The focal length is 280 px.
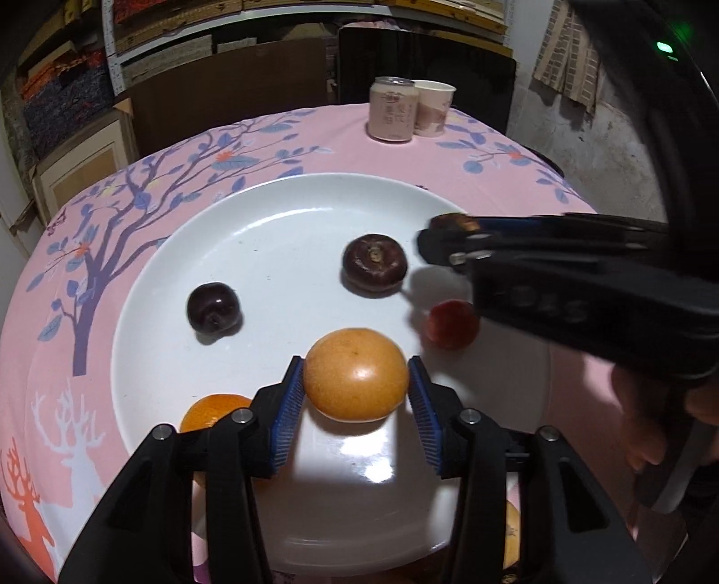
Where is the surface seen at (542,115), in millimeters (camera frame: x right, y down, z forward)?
(1028, -991, 1008)

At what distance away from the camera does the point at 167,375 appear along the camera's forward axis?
13.1 centimetres

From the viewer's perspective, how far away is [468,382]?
142 mm

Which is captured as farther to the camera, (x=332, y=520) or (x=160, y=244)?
(x=160, y=244)

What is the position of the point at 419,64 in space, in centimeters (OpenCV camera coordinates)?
(30.4, -108.8, 93.5)

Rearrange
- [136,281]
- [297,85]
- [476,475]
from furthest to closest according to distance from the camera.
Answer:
[297,85]
[136,281]
[476,475]

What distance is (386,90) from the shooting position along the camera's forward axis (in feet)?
0.918

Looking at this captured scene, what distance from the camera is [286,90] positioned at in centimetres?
87.9

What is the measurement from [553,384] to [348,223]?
193mm

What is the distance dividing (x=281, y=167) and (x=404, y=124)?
6.92 inches

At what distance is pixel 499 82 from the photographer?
3.275 ft

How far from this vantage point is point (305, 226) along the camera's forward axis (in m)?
0.209

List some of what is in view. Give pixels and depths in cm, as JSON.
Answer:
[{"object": "small orange", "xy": [211, 411], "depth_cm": 9.3}, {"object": "large yellow-orange fruit", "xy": [355, 374], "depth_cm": 9.6}, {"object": "white plate", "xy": [148, 287], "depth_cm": 14.5}, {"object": "small red fruit", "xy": [450, 325], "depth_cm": 13.9}, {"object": "small dark plum", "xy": [213, 308], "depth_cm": 13.7}]

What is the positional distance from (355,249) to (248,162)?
8.87 inches

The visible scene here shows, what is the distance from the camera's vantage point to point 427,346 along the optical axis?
0.156m

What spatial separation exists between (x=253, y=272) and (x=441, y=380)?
5.55 inches

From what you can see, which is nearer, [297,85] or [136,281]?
[136,281]

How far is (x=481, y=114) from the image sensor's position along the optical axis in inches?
44.91
